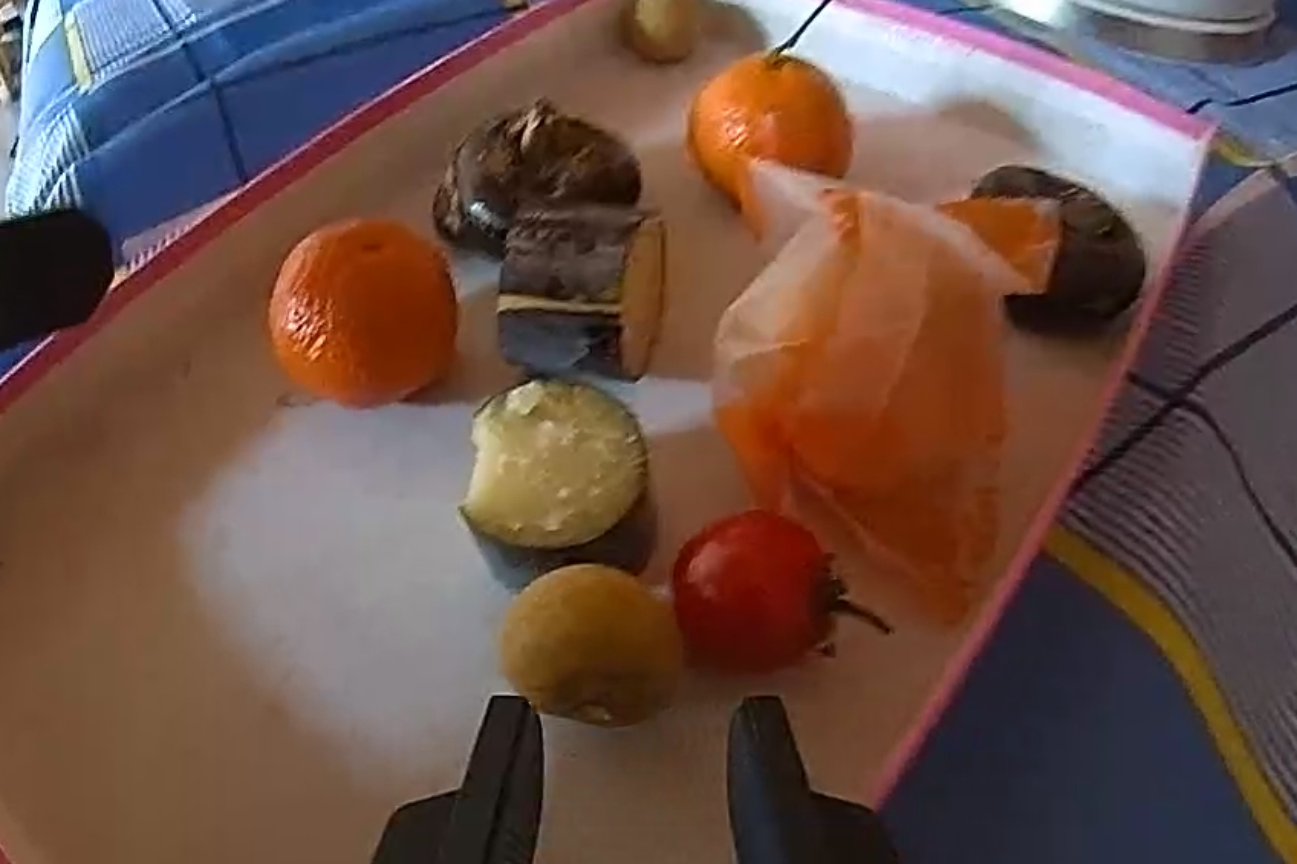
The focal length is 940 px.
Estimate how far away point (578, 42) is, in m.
0.27
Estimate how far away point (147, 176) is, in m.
0.25
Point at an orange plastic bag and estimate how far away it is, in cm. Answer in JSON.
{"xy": [869, 386], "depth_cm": 14.4}
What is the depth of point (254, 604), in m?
0.17
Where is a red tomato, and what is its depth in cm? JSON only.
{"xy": [750, 592], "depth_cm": 14.4}
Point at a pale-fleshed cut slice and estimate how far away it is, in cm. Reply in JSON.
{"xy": [559, 462], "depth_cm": 15.5}
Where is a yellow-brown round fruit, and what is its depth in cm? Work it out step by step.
Location: (589, 641)
Endpoints: (501, 624), (682, 664)
Size in the image = √((682 - 501)² + (664 - 624)²) = 185 px
True size ≈ 2.8 cm
Distance = focal length × true size / size in the image = 940 × 2.8 / 185 = 14.2 cm
